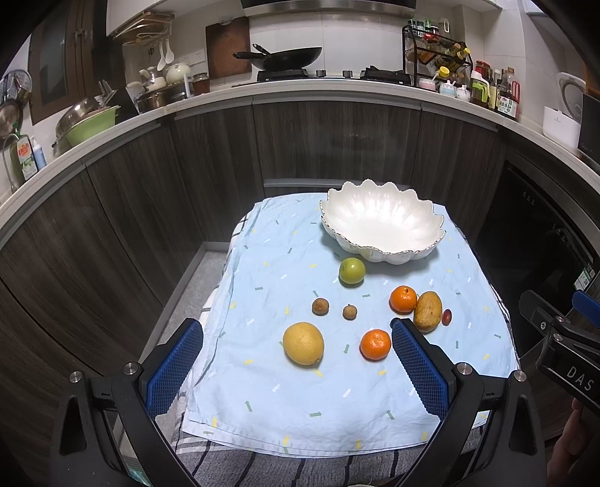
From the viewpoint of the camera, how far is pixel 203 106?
2.225 feet

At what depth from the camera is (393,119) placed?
0.636 meters

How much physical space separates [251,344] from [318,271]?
18.6 cm

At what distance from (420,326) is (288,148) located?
0.719 metres

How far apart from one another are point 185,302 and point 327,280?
80.2cm

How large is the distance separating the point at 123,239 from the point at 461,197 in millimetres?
1291

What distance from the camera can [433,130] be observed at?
0.624 m

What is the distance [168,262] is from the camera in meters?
0.878

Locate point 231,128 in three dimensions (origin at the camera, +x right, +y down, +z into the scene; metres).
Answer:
(-0.244, -0.470, 0.739)

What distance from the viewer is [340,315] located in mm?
364

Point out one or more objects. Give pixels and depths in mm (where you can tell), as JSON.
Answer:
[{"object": "mango", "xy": [426, 311], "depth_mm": 318}, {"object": "light blue cloth", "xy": [285, 396], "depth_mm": 266}, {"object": "spice rack", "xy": [436, 56]}, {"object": "green apple", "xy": [353, 271], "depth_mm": 388}, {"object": "striped cloth", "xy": [262, 468]}, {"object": "curved counter", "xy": [330, 90], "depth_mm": 609}]

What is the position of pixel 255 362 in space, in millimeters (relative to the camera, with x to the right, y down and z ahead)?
(-60, 155, 305)

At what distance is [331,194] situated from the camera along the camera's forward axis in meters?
0.534

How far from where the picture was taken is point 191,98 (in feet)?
2.093

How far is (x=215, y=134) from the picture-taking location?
0.762 m

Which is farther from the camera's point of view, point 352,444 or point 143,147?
point 143,147

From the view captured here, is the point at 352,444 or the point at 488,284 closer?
the point at 352,444

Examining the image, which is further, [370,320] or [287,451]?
[370,320]
